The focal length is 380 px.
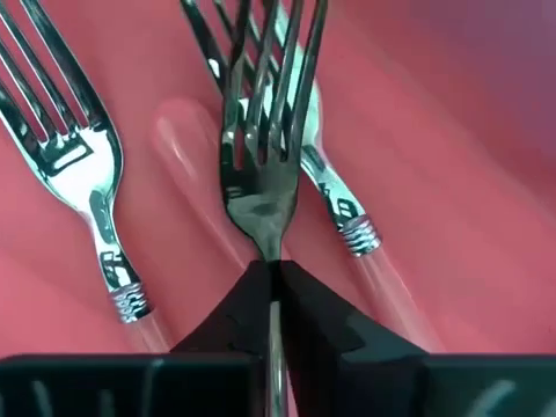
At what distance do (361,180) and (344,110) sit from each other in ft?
0.070

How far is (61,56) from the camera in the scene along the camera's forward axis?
9.6cm

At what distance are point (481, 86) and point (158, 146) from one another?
96 mm

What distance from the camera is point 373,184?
0.383 feet

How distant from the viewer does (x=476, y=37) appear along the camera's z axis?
0.374 feet

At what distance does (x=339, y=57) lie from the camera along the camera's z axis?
0.108 meters

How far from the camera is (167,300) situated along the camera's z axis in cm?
11.3

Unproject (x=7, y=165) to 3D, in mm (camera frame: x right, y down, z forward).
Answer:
(-77, -12, 100)

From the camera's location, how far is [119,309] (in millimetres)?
105

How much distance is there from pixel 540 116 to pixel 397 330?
0.079 m

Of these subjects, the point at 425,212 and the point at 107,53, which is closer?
the point at 107,53

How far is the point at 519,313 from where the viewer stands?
13.2cm

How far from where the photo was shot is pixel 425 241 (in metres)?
0.123

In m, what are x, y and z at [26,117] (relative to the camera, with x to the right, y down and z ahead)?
(-0.069, -0.025, 0.096)

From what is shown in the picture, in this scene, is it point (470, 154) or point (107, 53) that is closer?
point (107, 53)

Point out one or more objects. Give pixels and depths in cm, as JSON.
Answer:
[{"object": "fork", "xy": [268, 174], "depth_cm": 10.5}]

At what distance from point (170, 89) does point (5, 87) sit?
44mm
